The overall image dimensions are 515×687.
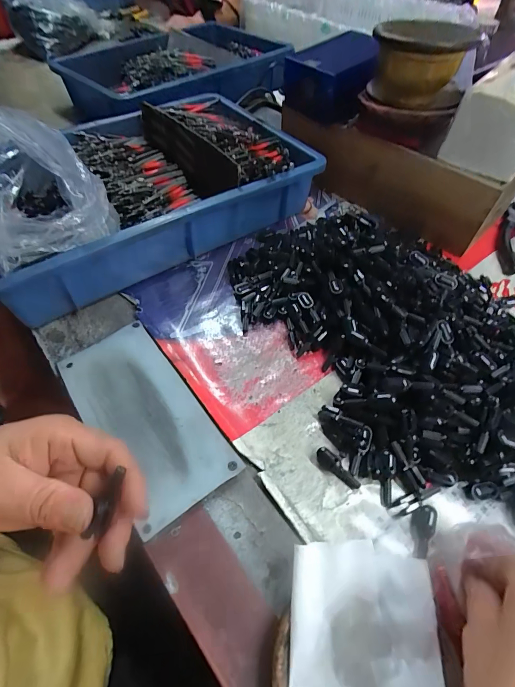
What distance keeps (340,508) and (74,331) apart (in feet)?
1.074

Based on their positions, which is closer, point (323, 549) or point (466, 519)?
point (323, 549)

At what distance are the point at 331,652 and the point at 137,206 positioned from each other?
1.549 ft

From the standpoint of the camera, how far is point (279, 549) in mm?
264

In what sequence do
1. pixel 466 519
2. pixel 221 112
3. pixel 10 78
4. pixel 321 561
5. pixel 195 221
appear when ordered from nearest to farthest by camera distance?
pixel 321 561 < pixel 466 519 < pixel 195 221 < pixel 221 112 < pixel 10 78

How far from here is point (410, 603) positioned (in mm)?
233

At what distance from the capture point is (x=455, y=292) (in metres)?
0.372

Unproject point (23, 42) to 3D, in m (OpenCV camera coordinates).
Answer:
(-0.693, -0.892, 1.017)

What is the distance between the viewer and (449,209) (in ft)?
1.441

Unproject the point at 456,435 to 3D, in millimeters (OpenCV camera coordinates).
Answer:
(171, 79, 295)

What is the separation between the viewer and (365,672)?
216 mm

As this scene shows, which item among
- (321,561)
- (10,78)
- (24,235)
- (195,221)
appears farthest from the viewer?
(10,78)

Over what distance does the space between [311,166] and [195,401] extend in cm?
34.0

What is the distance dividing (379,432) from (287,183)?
32.5 centimetres

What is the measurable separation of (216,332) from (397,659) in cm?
30.3

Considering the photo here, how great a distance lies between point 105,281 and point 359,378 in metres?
0.294

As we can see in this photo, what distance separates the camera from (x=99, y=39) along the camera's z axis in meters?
1.171

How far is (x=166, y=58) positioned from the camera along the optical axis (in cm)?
72.4

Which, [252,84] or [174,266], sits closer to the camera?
[174,266]

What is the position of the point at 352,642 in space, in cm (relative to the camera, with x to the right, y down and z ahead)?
(6.2, 19.5, 22.4)

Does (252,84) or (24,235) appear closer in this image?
(24,235)

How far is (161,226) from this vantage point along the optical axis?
1.249ft

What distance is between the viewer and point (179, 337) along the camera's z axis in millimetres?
379
